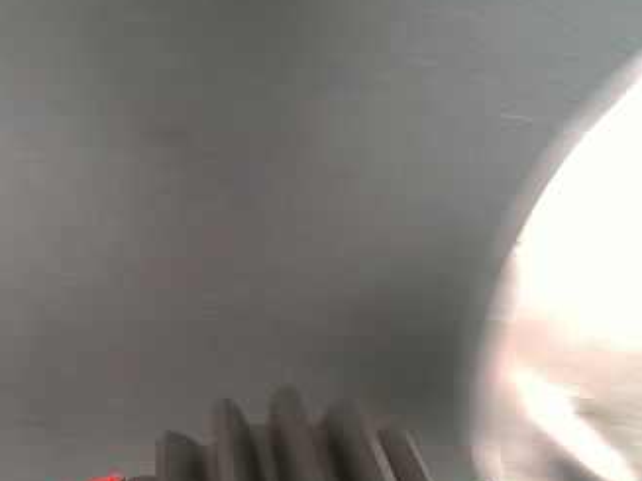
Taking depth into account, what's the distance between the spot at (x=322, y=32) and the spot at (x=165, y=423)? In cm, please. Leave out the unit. 7
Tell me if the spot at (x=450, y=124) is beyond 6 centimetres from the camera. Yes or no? yes
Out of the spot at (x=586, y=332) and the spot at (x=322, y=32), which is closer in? spot at (x=322, y=32)
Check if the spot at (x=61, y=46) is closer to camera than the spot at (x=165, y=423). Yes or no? yes
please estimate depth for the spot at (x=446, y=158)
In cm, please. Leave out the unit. 13
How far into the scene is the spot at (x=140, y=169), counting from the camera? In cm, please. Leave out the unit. 12
